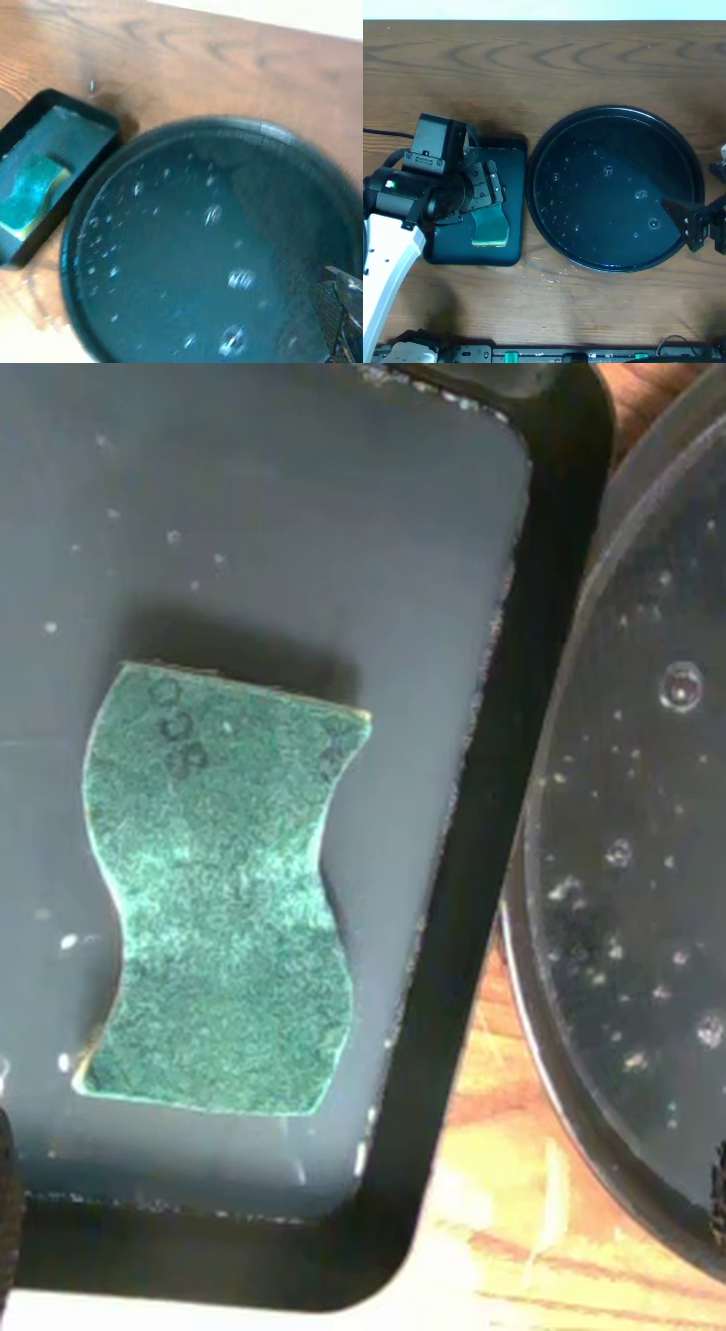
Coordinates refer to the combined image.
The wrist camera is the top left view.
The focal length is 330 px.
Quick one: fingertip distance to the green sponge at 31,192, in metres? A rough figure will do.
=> Approximately 0.41 metres.
